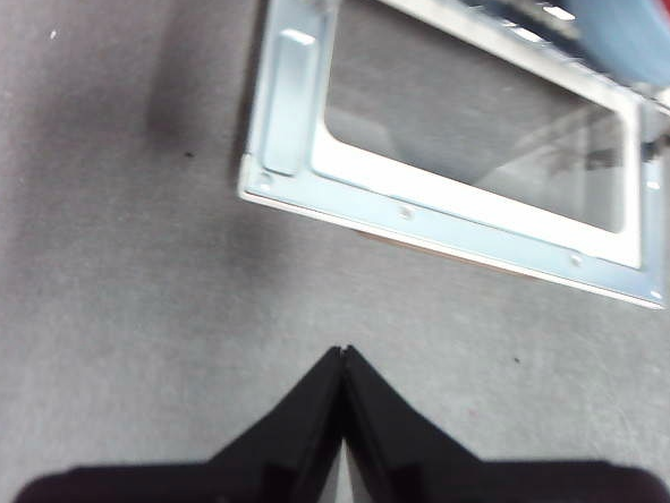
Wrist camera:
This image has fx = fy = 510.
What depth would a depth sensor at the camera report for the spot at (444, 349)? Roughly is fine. 31 centimeters
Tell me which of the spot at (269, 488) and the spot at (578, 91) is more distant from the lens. the spot at (578, 91)
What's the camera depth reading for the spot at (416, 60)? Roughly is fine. 33 centimeters
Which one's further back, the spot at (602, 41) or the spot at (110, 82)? the spot at (602, 41)
